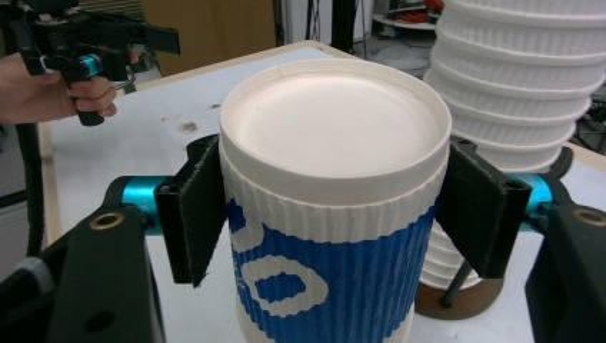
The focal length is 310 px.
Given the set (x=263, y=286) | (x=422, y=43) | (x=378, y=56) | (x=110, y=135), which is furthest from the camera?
(x=422, y=43)

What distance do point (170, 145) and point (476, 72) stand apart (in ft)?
1.22

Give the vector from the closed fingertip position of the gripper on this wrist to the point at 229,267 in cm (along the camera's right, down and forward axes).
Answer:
(-7.1, 7.4, 15.1)

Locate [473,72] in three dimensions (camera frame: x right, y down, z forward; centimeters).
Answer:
(7.8, -4.5, 14.0)

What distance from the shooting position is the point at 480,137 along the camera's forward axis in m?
0.15

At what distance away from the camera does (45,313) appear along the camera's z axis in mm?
59

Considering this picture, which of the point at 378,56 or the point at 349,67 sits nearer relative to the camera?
the point at 349,67

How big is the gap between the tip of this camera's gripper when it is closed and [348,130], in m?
0.04

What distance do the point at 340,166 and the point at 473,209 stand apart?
0.04m

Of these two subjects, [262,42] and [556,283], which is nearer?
[556,283]

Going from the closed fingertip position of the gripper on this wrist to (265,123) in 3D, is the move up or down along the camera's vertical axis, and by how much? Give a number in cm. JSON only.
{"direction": "up", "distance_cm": 2.1}

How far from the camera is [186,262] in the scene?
77mm

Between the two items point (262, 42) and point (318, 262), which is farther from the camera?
point (262, 42)

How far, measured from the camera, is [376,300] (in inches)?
3.25

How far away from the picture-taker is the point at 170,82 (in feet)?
1.93

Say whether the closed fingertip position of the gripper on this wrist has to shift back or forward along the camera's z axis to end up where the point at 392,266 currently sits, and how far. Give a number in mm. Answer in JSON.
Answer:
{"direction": "back", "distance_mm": 34}

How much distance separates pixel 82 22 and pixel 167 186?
31.6cm

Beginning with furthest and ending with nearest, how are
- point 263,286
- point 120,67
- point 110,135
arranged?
1. point 110,135
2. point 120,67
3. point 263,286

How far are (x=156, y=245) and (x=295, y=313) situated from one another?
242 mm

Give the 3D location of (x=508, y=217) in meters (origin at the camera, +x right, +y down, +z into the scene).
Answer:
(0.049, 0.011, 0.073)

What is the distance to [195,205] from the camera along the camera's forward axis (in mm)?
77

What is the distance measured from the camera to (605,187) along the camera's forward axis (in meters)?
0.32

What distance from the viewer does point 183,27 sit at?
175.4cm

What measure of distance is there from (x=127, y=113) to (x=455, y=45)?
48.5 cm

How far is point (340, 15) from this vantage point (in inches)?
56.99

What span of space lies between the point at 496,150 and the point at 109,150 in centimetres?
43.4

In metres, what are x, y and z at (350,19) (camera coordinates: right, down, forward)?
(0.231, -0.724, 1.465)
